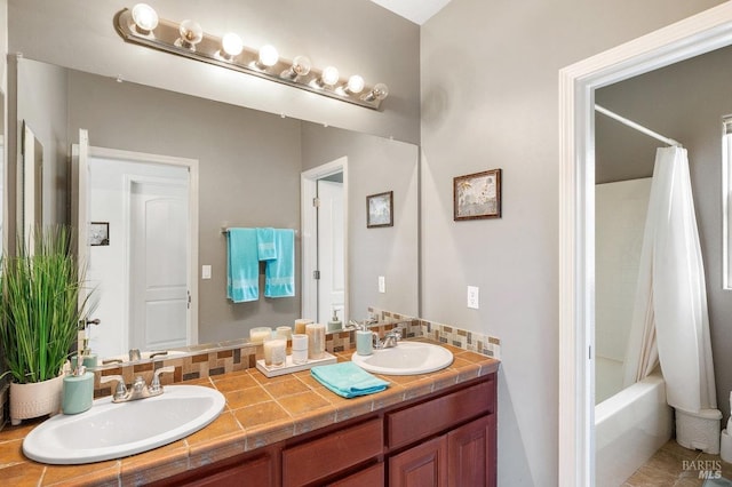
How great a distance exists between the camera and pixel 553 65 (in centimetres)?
153

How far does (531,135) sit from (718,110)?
204 centimetres

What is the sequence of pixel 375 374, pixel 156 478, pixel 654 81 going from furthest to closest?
pixel 654 81
pixel 375 374
pixel 156 478

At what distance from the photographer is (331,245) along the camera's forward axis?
6.37 feet

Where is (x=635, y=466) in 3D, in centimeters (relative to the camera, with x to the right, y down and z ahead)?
(163, 135, 219)

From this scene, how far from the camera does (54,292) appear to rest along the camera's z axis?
1.08 m

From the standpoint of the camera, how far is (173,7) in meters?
1.42

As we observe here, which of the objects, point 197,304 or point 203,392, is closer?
point 203,392

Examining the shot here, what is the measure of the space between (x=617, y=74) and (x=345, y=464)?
1747mm

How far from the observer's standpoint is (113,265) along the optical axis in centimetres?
135

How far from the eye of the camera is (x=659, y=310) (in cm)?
242

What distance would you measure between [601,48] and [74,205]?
203 centimetres

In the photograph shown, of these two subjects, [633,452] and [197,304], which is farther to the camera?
[633,452]

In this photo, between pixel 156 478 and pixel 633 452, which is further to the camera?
pixel 633 452

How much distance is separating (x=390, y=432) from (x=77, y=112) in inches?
64.1

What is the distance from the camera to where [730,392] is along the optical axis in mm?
2463

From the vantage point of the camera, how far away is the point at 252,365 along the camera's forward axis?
61.6 inches

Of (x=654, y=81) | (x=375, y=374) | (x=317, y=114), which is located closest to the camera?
(x=375, y=374)

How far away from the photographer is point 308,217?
6.05 feet

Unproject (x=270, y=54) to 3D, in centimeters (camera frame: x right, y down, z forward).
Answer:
(-41, -81, 154)

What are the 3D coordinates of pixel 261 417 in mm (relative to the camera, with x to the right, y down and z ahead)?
(-322, 536, 1110)

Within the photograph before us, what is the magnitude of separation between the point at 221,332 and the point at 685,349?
9.37ft

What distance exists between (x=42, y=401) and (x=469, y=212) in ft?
5.87
